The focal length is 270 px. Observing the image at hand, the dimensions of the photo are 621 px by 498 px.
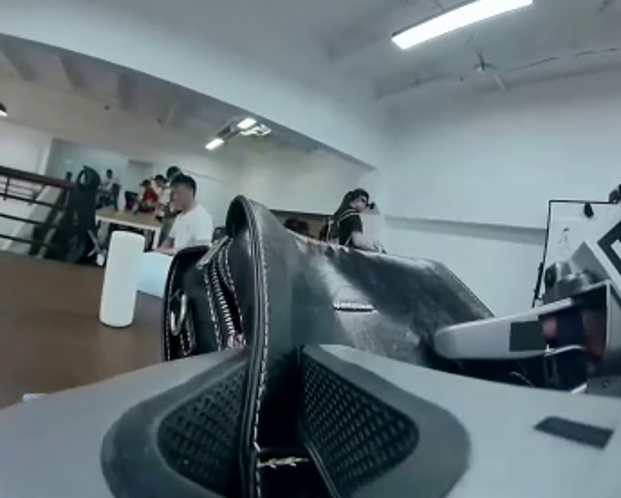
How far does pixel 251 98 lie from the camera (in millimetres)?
2564

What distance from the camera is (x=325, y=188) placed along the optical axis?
15.766ft

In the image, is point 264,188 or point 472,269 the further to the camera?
point 264,188

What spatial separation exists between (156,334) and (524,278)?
3.377 metres

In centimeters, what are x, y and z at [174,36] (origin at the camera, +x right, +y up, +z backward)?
(-128.8, 204.0, -194.9)

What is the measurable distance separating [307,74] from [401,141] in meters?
1.643

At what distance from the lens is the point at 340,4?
2.218 m

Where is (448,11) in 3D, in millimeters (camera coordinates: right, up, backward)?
(1108, 1736, -1511)

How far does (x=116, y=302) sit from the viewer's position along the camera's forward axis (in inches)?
16.72

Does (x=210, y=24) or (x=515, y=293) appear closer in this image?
(x=210, y=24)

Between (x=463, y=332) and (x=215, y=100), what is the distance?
2876 mm

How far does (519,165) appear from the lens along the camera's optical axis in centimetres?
253.7

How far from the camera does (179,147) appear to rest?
196.45 inches

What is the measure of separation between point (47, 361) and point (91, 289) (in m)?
0.347

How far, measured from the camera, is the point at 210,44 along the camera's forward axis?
2176mm

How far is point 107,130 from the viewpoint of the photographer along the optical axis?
4.075m

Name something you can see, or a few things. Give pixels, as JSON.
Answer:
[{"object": "backpack", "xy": [313, 296]}]

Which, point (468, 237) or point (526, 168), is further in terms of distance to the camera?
point (468, 237)
